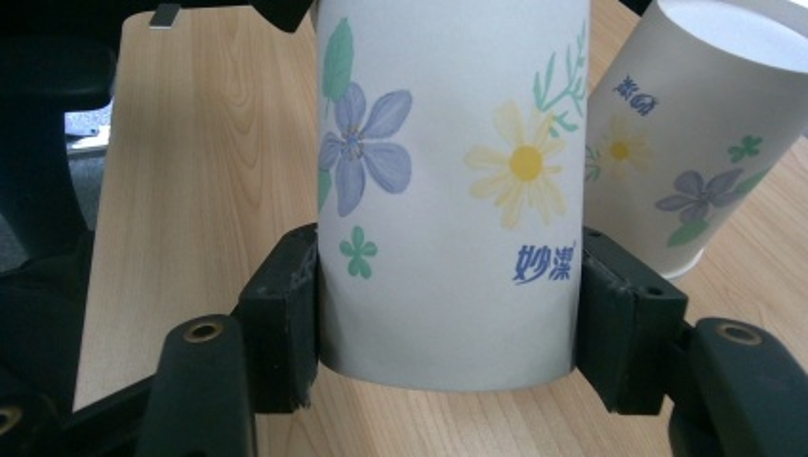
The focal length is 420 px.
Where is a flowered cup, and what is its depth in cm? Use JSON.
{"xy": [700, 98], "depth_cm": 10.8}
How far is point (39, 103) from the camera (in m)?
0.330
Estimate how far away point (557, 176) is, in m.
0.074
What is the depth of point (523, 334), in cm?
7.5
